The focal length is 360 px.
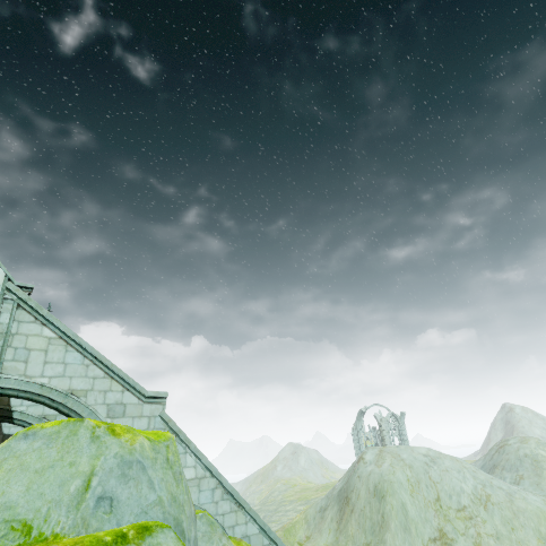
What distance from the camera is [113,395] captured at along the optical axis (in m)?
11.2

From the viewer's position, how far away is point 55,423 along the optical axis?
5599 mm

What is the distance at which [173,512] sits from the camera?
5.40m

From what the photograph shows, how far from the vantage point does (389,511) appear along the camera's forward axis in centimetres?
2965

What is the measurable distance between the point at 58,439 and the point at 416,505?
3386cm

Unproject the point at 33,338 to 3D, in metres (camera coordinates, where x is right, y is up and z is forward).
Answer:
(-6.76, -1.91, 10.66)

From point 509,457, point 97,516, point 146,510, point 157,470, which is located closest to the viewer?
point 97,516

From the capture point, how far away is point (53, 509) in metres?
4.60

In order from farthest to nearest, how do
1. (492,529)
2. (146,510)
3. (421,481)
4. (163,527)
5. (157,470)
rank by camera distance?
1. (421,481)
2. (492,529)
3. (157,470)
4. (146,510)
5. (163,527)

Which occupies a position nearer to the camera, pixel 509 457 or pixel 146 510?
pixel 146 510

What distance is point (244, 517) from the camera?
1183cm

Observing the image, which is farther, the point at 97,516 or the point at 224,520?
the point at 224,520

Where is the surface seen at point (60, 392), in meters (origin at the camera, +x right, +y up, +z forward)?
(-5.93, -3.42, 10.46)

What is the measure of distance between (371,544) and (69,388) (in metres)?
30.5

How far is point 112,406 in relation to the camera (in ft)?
36.2

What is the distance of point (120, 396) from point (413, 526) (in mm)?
29412

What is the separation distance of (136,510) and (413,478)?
111 feet

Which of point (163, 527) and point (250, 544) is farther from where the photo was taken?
point (250, 544)

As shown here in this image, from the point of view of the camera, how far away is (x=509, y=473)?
115ft

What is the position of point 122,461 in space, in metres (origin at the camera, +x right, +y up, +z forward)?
(-2.15, -2.76, 5.29)

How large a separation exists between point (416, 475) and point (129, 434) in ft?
112

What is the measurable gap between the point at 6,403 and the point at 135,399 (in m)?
5.79

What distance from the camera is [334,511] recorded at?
34.2m
